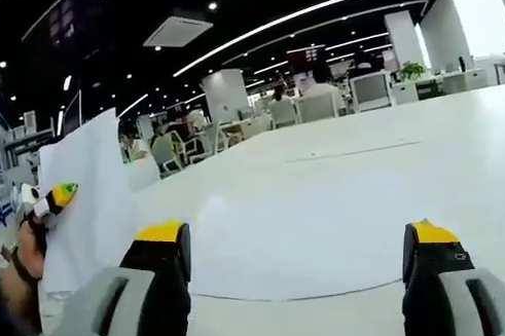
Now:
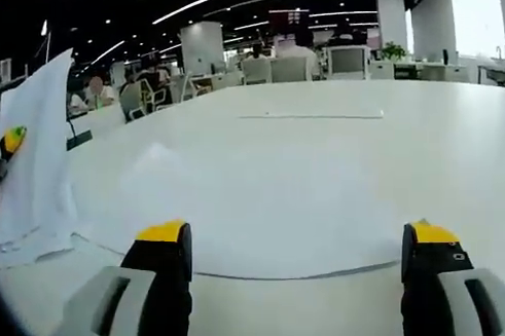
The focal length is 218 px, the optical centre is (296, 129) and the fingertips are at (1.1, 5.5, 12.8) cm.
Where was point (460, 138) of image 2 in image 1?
[487, 145]
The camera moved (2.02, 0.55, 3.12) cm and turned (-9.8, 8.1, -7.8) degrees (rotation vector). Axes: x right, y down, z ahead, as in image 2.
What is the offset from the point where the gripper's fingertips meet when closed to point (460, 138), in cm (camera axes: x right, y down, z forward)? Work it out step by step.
In image 1: (487, 145)
Lens distortion: too large to triangulate
Estimated depth ≈ 25.2 cm
Right of the camera ≈ 24.0 cm
Down from the camera ≈ 1.2 cm
From the fingertips = (right, down, depth) − fingertips = (24.0, 1.2, 25.2) − (1.1, 5.5, 12.8) = (22.9, -4.3, 12.4) cm
Between the fingers? no
